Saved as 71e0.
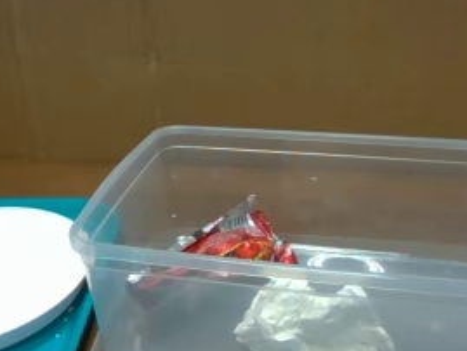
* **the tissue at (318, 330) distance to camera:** 11.7 inches
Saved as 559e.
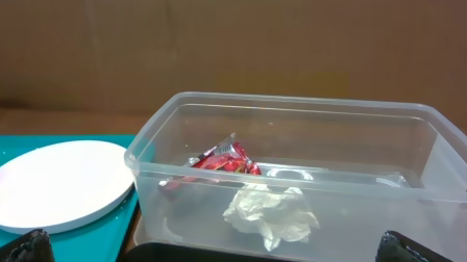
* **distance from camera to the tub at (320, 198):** 11.1 inches
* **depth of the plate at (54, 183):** 16.6 inches
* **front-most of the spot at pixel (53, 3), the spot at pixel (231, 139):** the spot at pixel (231, 139)
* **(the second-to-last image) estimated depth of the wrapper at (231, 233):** 16.3 inches
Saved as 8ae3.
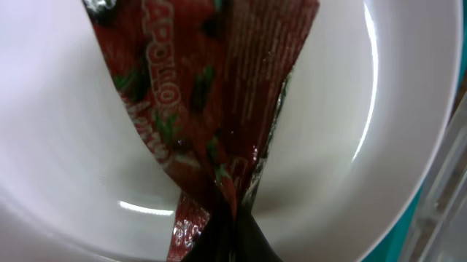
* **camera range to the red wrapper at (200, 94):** 3.3 inches
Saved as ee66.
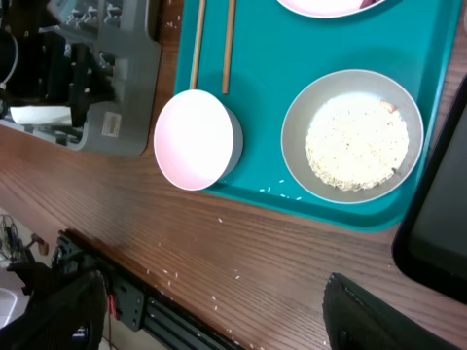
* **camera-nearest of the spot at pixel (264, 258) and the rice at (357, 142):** the rice at (357, 142)
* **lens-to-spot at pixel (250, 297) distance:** 15.4 inches
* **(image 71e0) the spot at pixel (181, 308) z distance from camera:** 12.0 inches
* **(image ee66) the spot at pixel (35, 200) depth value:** 25.7 inches
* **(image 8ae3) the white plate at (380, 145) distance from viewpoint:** 3.5 inches
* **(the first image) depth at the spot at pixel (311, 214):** 18.2 inches
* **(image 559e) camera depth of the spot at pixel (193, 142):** 18.3 inches
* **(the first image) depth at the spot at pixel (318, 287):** 11.0 inches
